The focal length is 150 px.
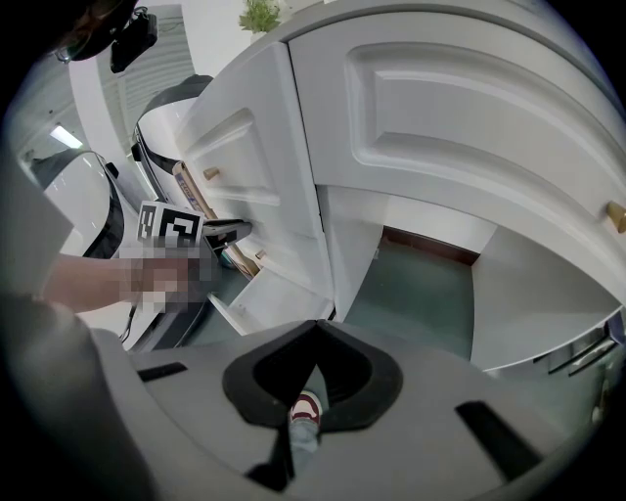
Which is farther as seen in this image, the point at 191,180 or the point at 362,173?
the point at 191,180

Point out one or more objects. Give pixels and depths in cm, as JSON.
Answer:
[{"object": "desk", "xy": [261, 293], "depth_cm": 60.7}]

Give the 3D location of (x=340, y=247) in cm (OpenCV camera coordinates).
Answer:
(4.4, -0.4, 27.6)

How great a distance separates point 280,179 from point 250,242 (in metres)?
0.286

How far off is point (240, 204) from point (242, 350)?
0.262 metres

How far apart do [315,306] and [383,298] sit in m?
0.336

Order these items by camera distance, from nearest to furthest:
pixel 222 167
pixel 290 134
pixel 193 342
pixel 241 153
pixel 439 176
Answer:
1. pixel 439 176
2. pixel 290 134
3. pixel 241 153
4. pixel 222 167
5. pixel 193 342

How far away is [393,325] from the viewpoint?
0.562 metres

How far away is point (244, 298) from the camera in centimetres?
56.2

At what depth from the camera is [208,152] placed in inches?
7.62

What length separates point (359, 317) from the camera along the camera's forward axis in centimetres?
61.3

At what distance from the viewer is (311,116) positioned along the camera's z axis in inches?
4.07

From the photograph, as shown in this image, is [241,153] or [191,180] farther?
[191,180]

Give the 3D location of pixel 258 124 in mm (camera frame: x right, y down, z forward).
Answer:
(-62, -131, 122)

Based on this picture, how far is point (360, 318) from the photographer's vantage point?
610mm

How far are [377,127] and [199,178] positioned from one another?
0.399 metres

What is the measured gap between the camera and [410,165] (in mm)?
95

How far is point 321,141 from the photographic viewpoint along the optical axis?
0.383ft
